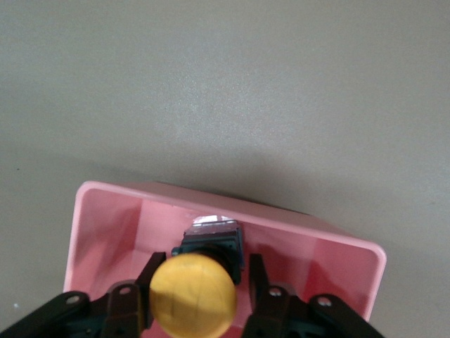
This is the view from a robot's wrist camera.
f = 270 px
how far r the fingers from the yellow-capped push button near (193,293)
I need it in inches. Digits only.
2.0
